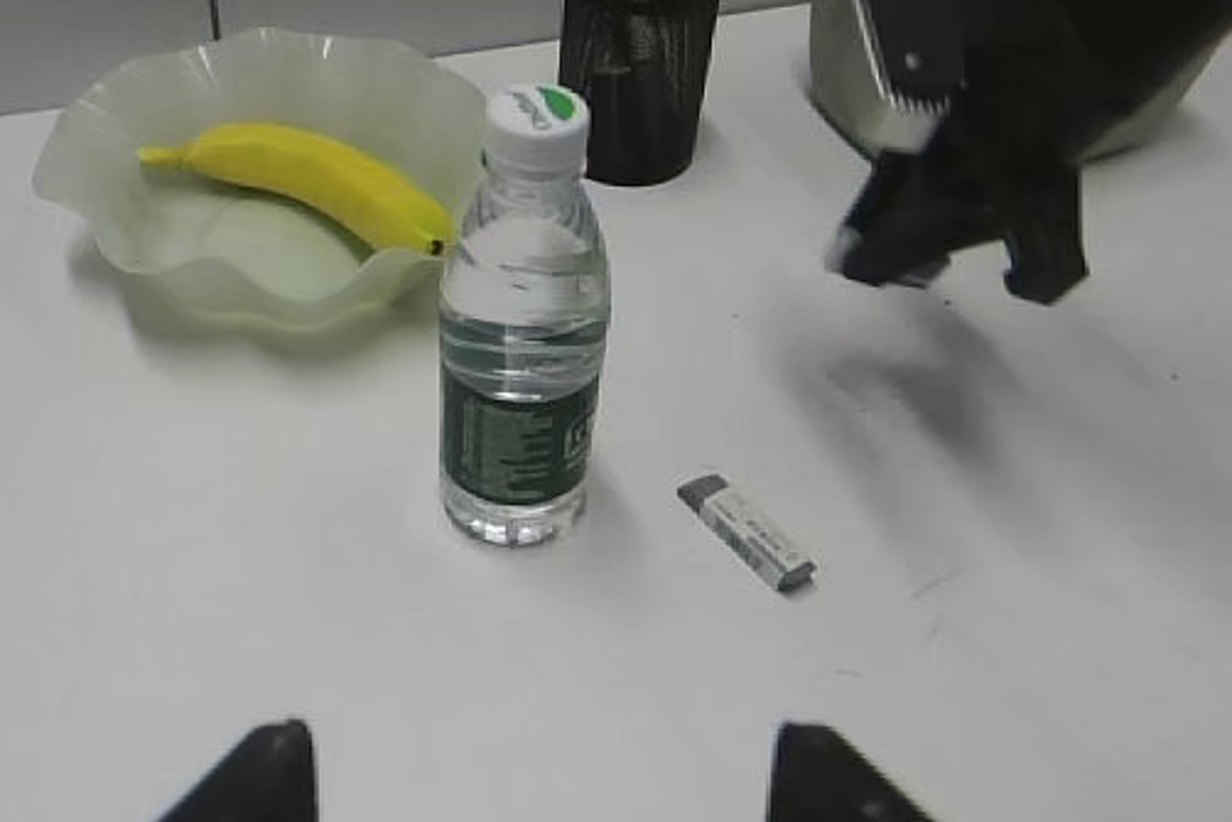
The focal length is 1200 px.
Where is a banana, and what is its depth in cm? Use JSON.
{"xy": [320, 180], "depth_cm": 58.1}
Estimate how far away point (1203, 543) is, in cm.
48.7
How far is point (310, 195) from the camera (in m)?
0.589
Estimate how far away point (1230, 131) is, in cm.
71.1
